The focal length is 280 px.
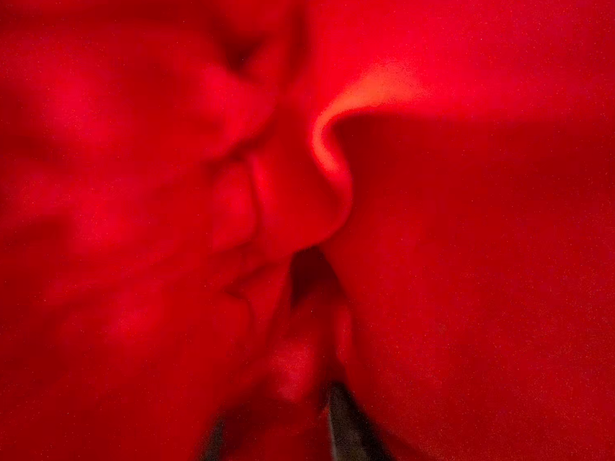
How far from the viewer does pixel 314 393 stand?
0.090 m

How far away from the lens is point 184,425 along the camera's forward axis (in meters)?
0.077

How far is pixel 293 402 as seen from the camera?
8.9 centimetres

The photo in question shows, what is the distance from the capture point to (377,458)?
0.062 meters

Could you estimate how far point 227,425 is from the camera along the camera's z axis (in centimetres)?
8.4

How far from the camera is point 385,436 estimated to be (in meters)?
0.085

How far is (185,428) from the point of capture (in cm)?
7.7

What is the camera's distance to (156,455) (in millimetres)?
71

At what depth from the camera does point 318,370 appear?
91 millimetres
